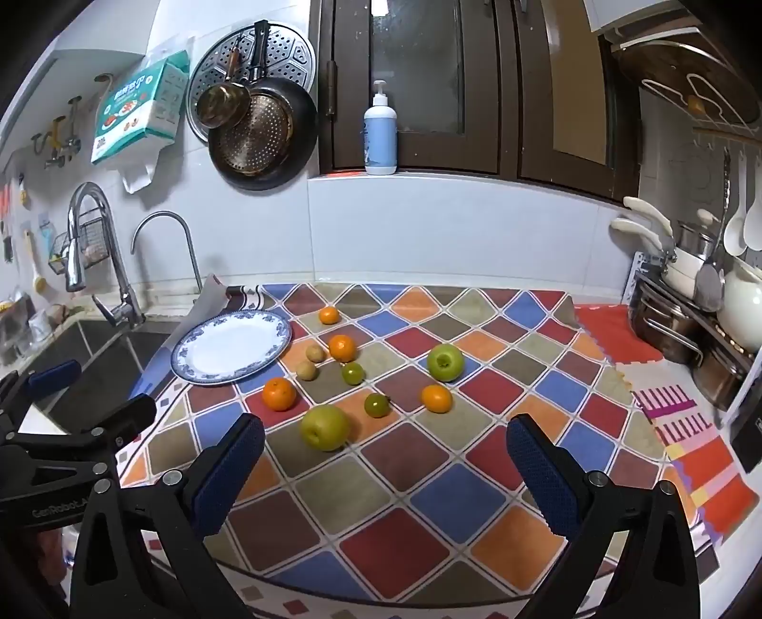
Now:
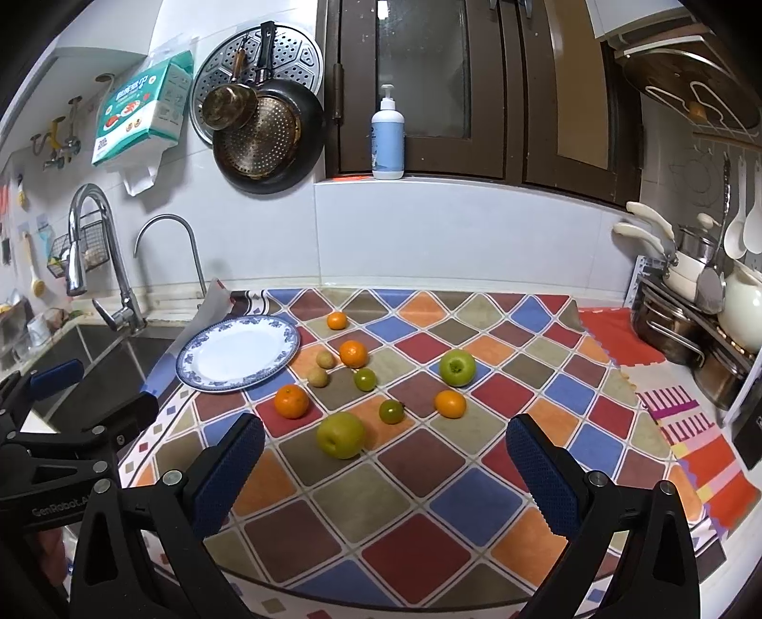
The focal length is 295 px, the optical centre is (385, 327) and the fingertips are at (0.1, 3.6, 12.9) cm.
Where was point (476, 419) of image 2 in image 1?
[462, 414]
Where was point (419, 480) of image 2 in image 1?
[401, 474]
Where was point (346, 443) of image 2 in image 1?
[329, 435]
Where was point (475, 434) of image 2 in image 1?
[460, 430]
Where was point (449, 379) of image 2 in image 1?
[436, 373]
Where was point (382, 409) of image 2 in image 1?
[367, 402]
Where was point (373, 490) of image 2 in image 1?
[355, 482]
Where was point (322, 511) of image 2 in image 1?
[303, 502]
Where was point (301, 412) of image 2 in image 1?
[288, 404]
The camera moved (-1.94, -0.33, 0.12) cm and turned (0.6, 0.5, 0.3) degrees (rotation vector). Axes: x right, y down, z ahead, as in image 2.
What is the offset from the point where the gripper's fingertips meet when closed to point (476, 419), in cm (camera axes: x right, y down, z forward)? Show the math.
In image 1: (462, 414)
Lens distortion: too large to triangulate
Depth ≈ 32.9 cm
Right of the camera ≈ 10.9 cm
Down from the camera ≈ 11.0 cm
From the fingertips = (right, down, depth) − fingertips = (10.9, 11.0, 32.9) − (0.1, 3.6, 12.9) = (10.8, 7.4, 20.0) cm
Between the fingers? no
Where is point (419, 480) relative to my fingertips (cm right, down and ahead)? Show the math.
In image 1: (401, 474)
Lens distortion: too large to triangulate
Depth ≈ 26.0 cm
Right of the camera ≈ 3.4 cm
Down from the camera ≈ 15.0 cm
From the fingertips = (right, down, depth) − fingertips = (3.4, 15.0, 26.0) − (0.1, 3.6, 12.9) = (3.3, 11.4, 13.1) cm
Between the fingers? no
